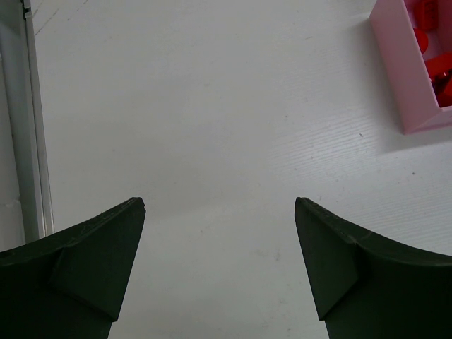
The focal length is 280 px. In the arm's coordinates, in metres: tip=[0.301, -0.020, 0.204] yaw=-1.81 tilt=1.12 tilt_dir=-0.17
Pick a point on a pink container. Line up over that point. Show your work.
Pink container: at (393, 20)
Spot straight below the gripper: (247, 222)
Error right in the picture ≈ 0.172 m
Error up in the picture ≈ 0.217 m
Picture right, in the arm's axes = (cos(yaw), sin(yaw)) = (cos(-1.81), sin(-1.81)) = (-0.237, -0.972)
Picture up, in the arm's axes = (-sin(yaw), cos(yaw)) = (0.972, -0.237)
Move = error right · picture right + error up · picture up = 0.172 · (-0.237, -0.972) + 0.217 · (0.972, -0.237) = (0.170, -0.219) m
Goal = tip + move = (0.301, -0.020) + (0.170, -0.219) = (0.471, -0.239) m
Distance to move = √(0.170² + (-0.219)²) = 0.277 m
Already lined up (within 0.02 m)? 0.277 ≥ 0.02, so no
